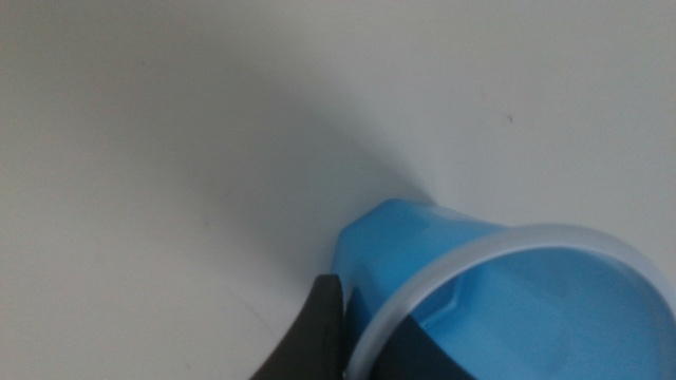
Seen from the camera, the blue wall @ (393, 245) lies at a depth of 154mm.
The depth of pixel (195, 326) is 151mm.
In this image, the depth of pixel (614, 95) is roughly 167mm.
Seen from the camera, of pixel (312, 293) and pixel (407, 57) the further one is pixel (407, 57).
